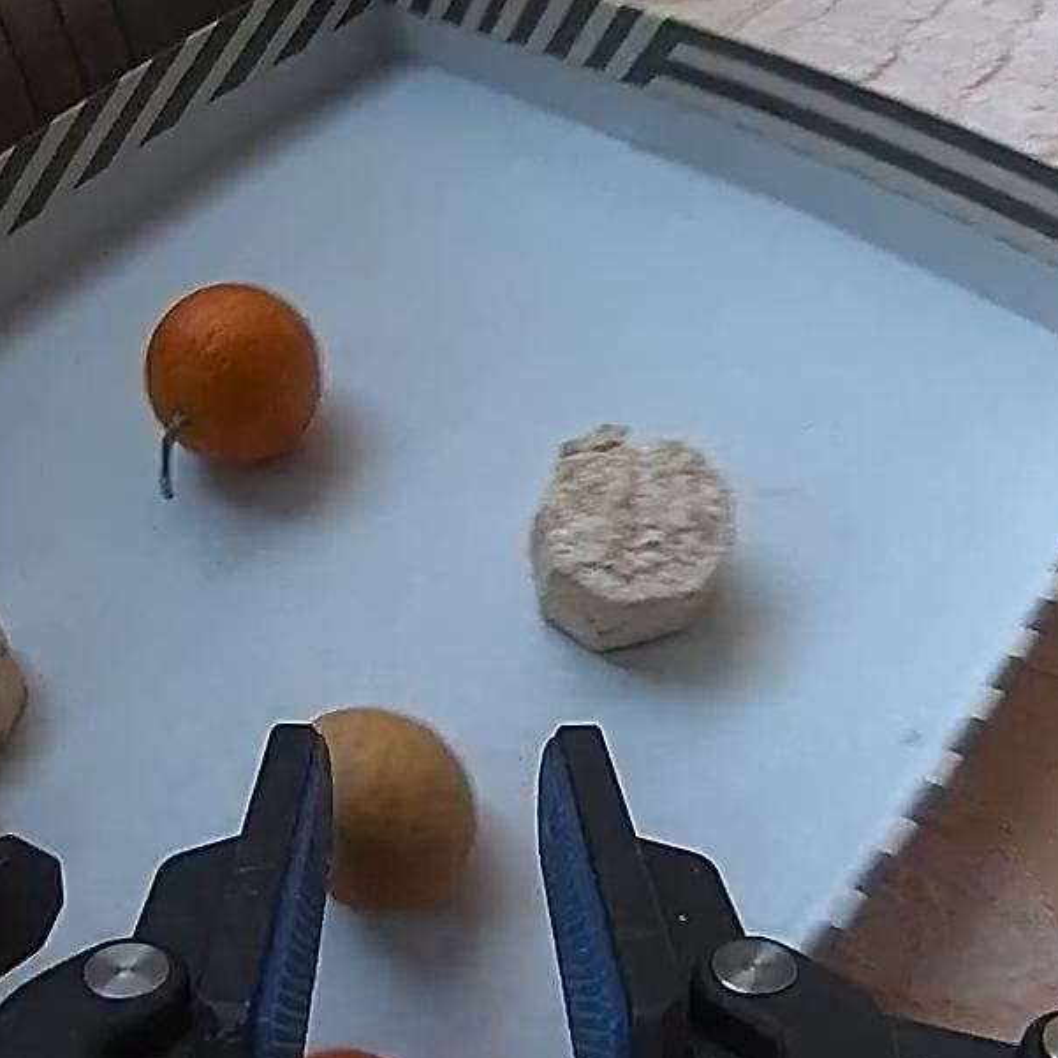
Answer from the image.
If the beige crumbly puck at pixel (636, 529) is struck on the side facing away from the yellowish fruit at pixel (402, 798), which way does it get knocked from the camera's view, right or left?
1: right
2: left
2
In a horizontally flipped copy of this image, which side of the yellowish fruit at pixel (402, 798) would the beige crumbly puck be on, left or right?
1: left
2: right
1
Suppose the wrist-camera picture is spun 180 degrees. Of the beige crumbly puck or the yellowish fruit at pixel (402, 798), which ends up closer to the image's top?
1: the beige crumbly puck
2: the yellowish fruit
2
